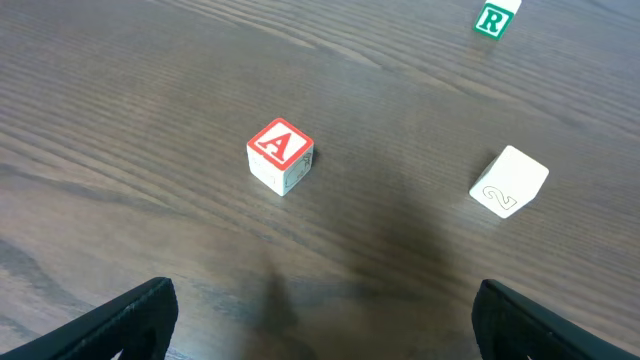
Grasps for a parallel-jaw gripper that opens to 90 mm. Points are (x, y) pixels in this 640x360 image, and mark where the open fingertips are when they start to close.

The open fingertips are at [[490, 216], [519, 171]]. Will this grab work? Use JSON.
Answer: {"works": true}

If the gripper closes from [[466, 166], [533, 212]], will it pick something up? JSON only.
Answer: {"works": true}

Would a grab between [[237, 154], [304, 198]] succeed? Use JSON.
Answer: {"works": true}

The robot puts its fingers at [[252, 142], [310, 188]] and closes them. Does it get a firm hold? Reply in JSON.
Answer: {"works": true}

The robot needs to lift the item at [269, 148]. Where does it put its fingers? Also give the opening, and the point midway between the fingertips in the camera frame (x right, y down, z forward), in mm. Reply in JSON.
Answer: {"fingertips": [[239, 133], [326, 198]], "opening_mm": 77, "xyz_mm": [-28, -11, 215]}

